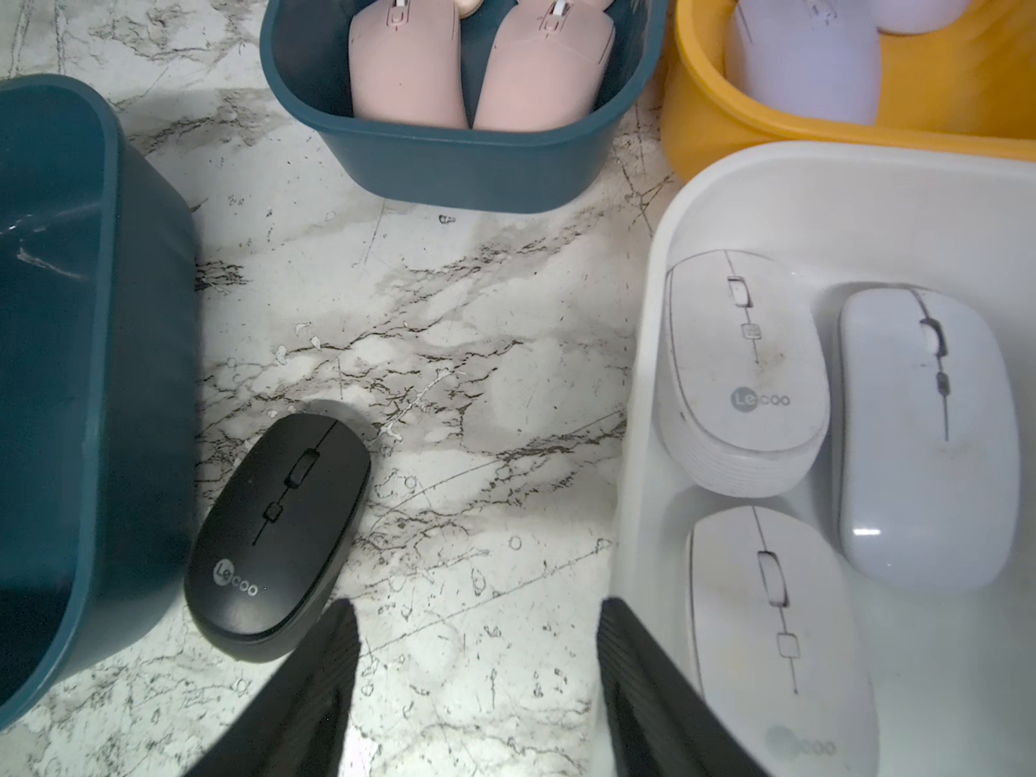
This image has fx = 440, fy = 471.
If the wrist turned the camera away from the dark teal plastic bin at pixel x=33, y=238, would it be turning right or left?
right
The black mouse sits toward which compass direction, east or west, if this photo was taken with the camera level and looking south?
east
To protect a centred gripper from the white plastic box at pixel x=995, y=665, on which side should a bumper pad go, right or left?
right
